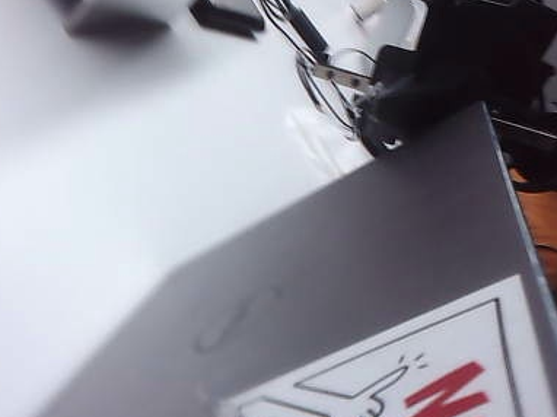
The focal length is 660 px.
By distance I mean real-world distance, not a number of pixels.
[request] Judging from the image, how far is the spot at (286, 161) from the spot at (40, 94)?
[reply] approximately 34.3 cm
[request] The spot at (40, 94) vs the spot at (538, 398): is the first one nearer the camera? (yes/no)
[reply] no
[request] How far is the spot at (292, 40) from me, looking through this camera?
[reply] approximately 106.8 cm
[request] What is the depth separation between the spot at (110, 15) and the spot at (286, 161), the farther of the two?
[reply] approximately 18.6 cm
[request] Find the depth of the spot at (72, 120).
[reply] approximately 46.4 cm
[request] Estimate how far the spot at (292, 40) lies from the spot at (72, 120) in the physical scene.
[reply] approximately 66.1 cm
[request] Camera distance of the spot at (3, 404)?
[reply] approximately 30.2 cm
